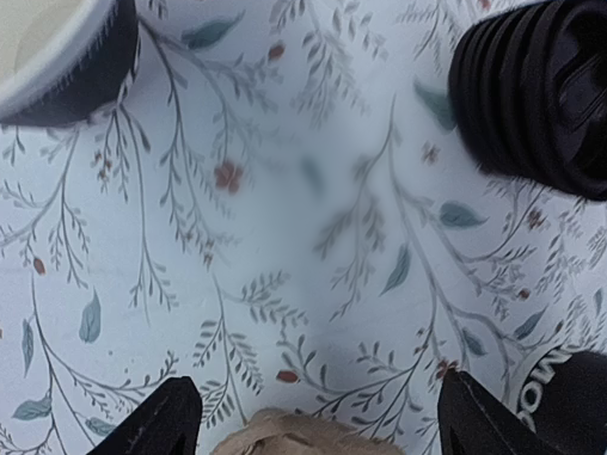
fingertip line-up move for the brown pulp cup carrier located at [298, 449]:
7 millimetres to the left, 69 millimetres down
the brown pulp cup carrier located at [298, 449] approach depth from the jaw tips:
22 millimetres
